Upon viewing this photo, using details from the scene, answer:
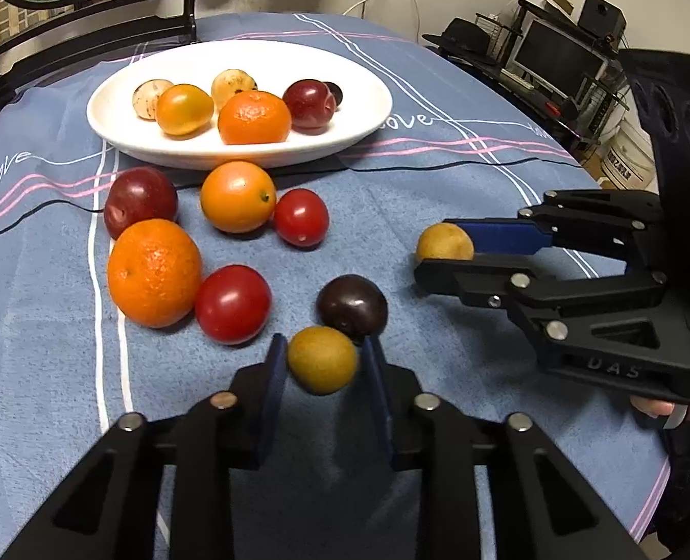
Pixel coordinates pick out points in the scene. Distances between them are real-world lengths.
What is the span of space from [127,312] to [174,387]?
0.118 ft

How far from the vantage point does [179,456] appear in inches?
2.14

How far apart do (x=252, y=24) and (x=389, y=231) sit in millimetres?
488

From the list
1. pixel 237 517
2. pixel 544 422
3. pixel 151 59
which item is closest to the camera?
pixel 237 517

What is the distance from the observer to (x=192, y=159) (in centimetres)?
14.4

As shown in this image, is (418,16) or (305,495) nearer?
(305,495)

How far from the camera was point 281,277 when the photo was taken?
0.493 ft

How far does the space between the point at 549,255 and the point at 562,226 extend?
0.092m

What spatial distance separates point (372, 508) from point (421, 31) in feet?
5.007

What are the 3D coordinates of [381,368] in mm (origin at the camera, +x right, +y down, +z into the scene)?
(12, 29, 99)

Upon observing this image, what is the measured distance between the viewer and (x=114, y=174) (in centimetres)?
16.0

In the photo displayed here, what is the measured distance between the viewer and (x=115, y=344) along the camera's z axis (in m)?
0.111

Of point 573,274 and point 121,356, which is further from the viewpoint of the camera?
point 573,274

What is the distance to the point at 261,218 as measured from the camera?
14.7 cm

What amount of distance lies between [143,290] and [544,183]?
33.1 centimetres

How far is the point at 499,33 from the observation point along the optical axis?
940 mm

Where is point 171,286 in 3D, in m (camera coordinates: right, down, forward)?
(-0.065, 0.003, 0.105)

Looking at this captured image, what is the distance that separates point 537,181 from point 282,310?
0.878 feet

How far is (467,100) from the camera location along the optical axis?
1.096ft

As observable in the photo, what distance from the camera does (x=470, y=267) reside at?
0.122 meters

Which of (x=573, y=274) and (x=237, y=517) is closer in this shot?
(x=237, y=517)

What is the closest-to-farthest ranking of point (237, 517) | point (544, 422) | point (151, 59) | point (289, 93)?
1. point (237, 517)
2. point (544, 422)
3. point (289, 93)
4. point (151, 59)

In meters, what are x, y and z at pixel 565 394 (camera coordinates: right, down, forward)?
(0.129, 0.068, 0.141)
